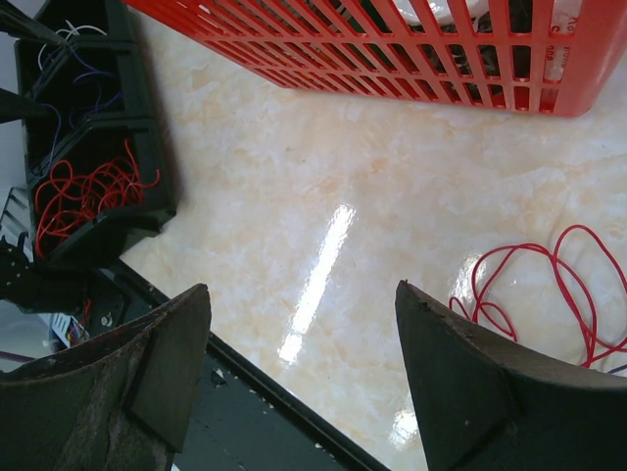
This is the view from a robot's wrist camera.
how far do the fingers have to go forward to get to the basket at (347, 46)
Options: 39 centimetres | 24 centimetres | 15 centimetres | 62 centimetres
15 centimetres
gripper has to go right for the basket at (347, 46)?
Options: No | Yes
Yes
